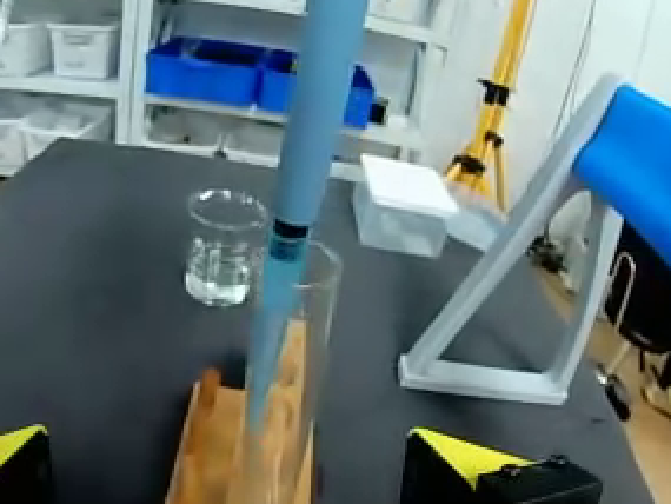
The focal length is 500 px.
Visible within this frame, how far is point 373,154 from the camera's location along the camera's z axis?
2.35 metres

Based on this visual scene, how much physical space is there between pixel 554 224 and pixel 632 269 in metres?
1.33

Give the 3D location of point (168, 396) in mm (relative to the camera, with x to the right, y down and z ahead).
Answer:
(-114, 101, 321)

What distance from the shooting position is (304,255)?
0.362ft

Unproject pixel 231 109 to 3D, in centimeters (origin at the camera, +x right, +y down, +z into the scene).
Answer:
(-36.7, -52.6, 174.7)

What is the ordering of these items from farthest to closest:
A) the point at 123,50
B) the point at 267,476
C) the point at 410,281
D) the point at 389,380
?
the point at 123,50
the point at 410,281
the point at 389,380
the point at 267,476

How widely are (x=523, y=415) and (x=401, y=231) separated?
0.841 ft

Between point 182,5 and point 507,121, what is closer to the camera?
point 182,5

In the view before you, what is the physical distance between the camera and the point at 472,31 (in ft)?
6.98

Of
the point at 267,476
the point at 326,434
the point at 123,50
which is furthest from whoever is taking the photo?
the point at 123,50

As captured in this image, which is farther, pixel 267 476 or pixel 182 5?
pixel 182 5

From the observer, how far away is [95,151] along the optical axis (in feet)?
2.09

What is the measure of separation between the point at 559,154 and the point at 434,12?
1.97m

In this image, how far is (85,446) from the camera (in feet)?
0.87

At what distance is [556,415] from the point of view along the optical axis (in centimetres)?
39.6

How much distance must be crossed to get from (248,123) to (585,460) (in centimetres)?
191.4

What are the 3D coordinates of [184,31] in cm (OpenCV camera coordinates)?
(-66.5, -104.0, 208.9)

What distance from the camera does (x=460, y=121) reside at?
2.34 meters

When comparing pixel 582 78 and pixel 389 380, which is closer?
pixel 389 380

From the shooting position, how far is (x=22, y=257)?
0.40 meters

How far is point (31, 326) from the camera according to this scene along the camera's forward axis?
1.099 feet

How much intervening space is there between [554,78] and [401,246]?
2145 mm

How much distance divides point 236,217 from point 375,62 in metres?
2.03
